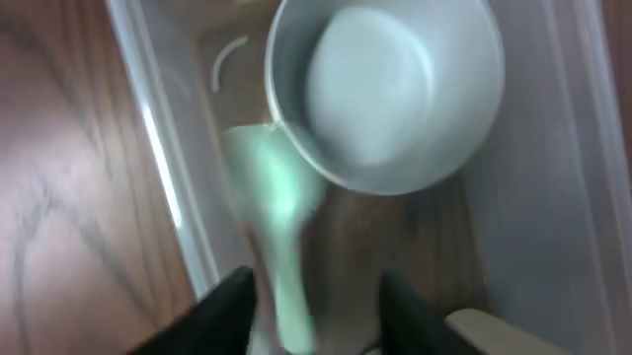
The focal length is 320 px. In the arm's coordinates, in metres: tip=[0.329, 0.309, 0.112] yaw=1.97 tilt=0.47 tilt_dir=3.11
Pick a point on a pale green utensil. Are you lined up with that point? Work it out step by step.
Pale green utensil: at (277, 217)
Spot straight below the gripper: (275, 227)
Error right in the image ~ 0.001 m
Error up in the image ~ 0.007 m
Image right, in the arm's axes = (cos(yaw), sin(yaw)) = (cos(1.97), sin(1.97)) = (-0.389, 0.921)
Image up, in the arm's axes = (-sin(yaw), cos(yaw)) = (-0.921, -0.389)
Move = error right * image right + error up * image up = 0.001 * (-0.389, 0.921) + 0.007 * (-0.921, -0.389) = (-0.007, -0.002) m
New position = tip + move = (0.329, 0.309) + (-0.007, -0.002) = (0.322, 0.307) m
Distance to move = sqrt((-0.007)**2 + (-0.002)**2) = 0.007 m
Lined up (within 0.02 m)? 0.007 < 0.02, so yes
